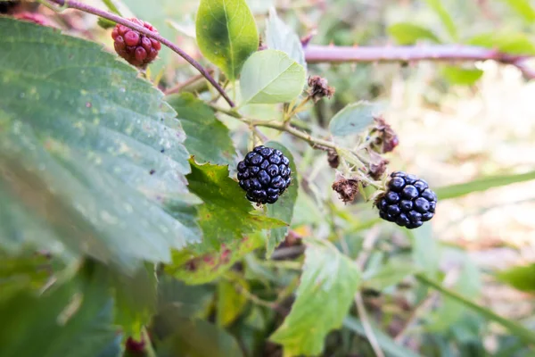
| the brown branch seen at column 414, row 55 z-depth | 33.4 cm |
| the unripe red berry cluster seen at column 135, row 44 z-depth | 18.6 cm |
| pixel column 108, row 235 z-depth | 13.1 cm |
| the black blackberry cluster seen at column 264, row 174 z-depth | 17.0 cm |
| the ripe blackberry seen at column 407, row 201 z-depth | 18.4 cm |
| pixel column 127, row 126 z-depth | 16.0 cm |
